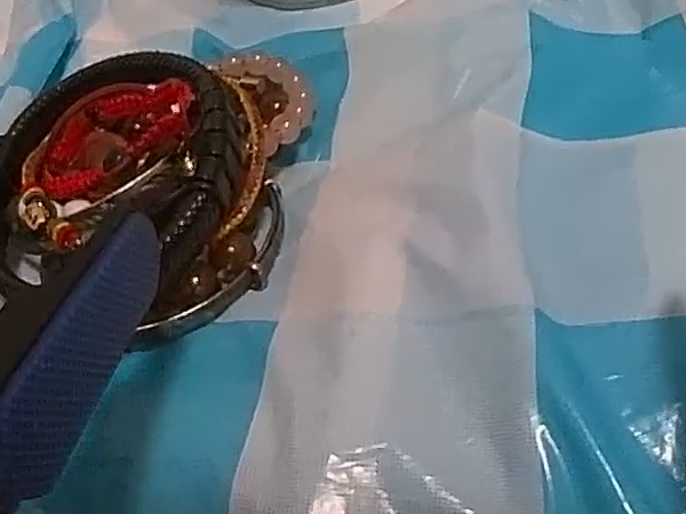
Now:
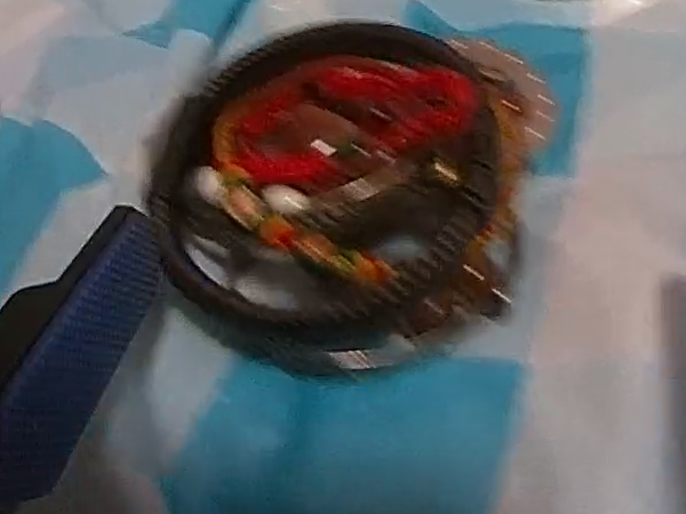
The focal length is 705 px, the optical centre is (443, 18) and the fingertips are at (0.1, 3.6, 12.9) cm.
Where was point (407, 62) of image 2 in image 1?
[156, 80]
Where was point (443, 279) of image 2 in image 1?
[201, 258]
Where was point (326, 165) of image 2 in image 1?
[98, 174]
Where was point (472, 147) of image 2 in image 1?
[206, 142]
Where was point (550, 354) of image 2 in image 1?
[296, 312]
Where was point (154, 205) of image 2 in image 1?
out of view
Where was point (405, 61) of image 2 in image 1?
[154, 79]
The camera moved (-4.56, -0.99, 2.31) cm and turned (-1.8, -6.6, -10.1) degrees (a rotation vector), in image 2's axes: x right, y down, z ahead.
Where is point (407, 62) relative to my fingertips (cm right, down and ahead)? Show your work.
In image 1: (156, 80)
Lens distortion: too large to triangulate
Depth ≈ 16.1 cm
Right of the camera = (x - centre x) · depth / focal length = (407 - 443) · 16.1 / 705 = -0.8 cm
Down from the camera = (y - centre y) · depth / focal length = (62 - 18) · 16.1 / 705 = 1.0 cm
From the fingertips = (right, down, depth) - fingertips = (-0.8, 1.0, 16.1) - (0.1, 3.6, 12.9) = (-0.9, -2.6, 3.2) cm
Between the fingers? no
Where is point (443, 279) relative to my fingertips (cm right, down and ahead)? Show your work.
In image 1: (201, 258)
Lens distortion: too large to triangulate
Depth ≈ 12.2 cm
Right of the camera ≈ 0.0 cm
Down from the camera ≈ 4.7 cm
From the fingertips = (right, down, depth) - fingertips = (0.0, 4.7, 12.2) - (0.1, 3.6, 12.9) = (-0.1, 1.1, -0.7) cm
Between the fingers? yes
